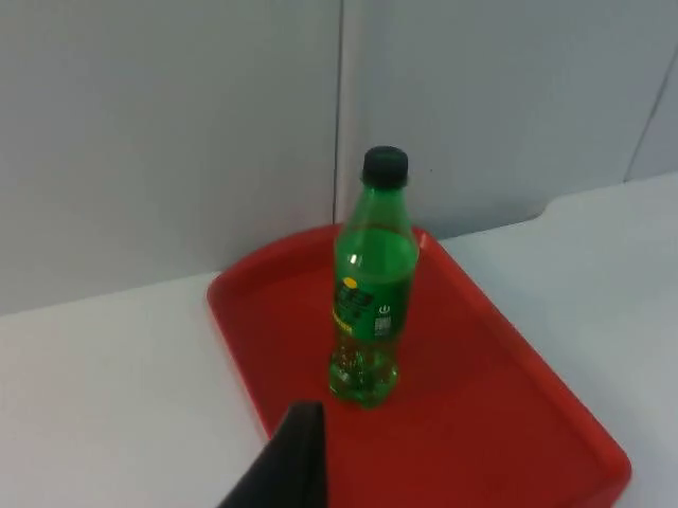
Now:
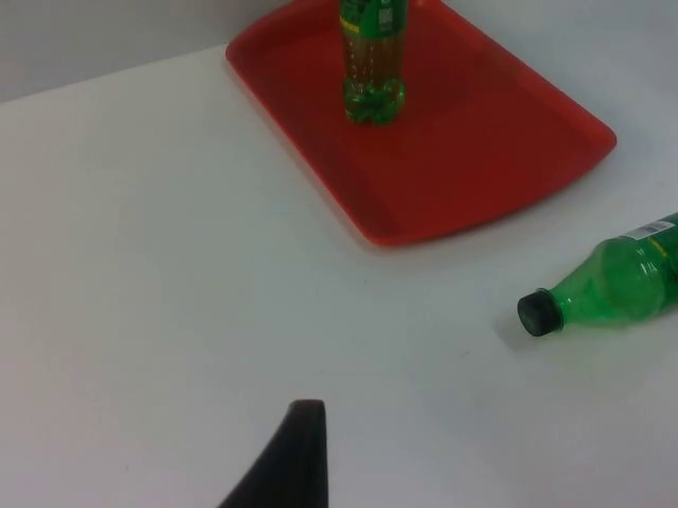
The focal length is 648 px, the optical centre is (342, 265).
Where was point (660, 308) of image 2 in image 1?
out of view
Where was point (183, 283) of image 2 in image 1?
out of view
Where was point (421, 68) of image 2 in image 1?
[418, 331]
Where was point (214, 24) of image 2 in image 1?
[201, 256]
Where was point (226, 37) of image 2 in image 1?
[212, 266]
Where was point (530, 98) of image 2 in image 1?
[536, 391]
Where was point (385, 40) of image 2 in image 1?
[380, 342]
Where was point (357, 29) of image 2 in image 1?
[350, 329]
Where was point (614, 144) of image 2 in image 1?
[630, 477]
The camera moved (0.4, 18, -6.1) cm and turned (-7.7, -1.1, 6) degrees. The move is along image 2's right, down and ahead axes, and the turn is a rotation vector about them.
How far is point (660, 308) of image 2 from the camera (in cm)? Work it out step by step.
Match in image 1: out of view, so can't triangulate
Depth by eye ≈ 45.0 cm
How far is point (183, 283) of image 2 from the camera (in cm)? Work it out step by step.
Match in image 1: out of view, so can't triangulate
Depth by eye ≈ 51.7 cm
